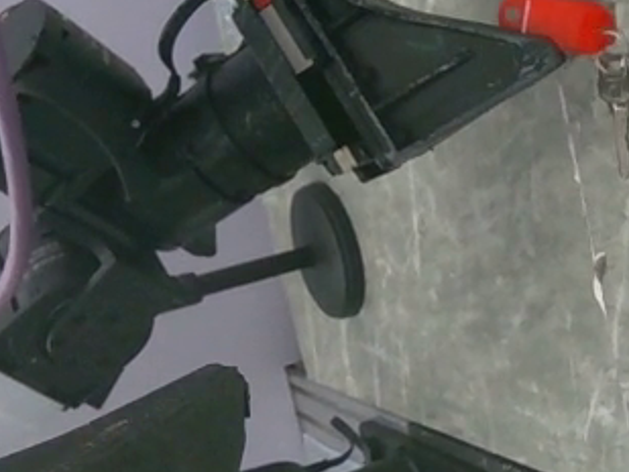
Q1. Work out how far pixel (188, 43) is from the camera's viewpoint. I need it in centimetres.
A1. Its depth is about 89.5 centimetres.

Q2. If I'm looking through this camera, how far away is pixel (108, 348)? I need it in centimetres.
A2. I'd estimate 43.1 centimetres.

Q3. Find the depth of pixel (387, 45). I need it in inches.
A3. The depth is 14.7 inches.

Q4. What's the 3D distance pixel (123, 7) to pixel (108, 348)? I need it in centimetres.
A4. Close to 52.4 centimetres.

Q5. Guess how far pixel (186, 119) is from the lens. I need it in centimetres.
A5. Roughly 40.5 centimetres from the viewpoint.

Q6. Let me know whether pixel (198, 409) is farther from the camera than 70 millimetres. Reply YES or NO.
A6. YES

